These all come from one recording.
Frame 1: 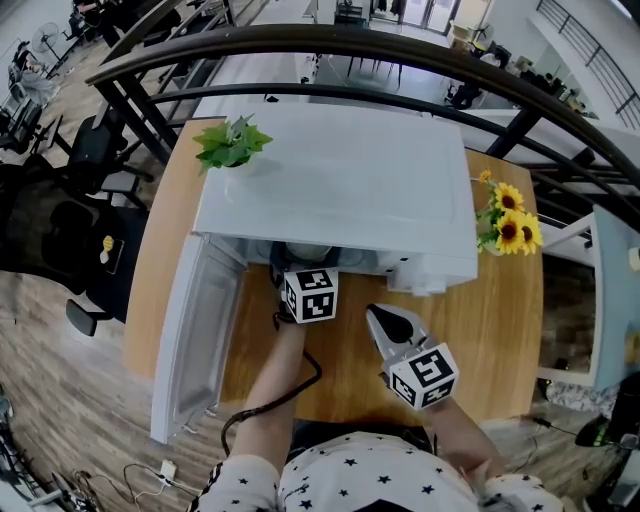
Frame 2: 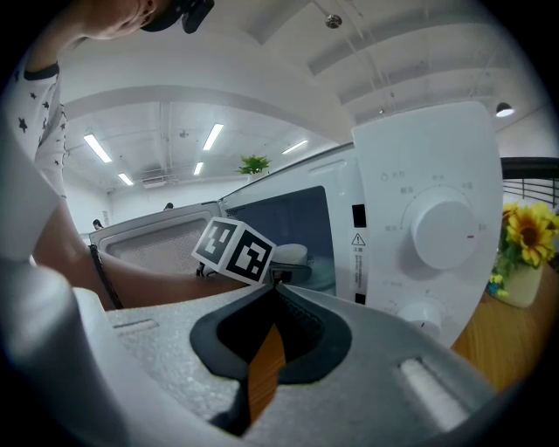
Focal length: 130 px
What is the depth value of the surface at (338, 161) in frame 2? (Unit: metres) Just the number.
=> 0.11
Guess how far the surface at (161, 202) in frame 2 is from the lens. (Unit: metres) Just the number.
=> 4.20
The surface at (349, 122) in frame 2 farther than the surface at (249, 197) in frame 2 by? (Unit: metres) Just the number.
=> 2.80
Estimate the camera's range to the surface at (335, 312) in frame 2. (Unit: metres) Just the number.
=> 0.06
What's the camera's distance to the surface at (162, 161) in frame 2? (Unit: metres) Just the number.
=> 3.41
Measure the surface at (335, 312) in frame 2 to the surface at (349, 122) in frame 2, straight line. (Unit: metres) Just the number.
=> 4.66
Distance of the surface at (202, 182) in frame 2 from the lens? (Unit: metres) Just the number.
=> 5.00
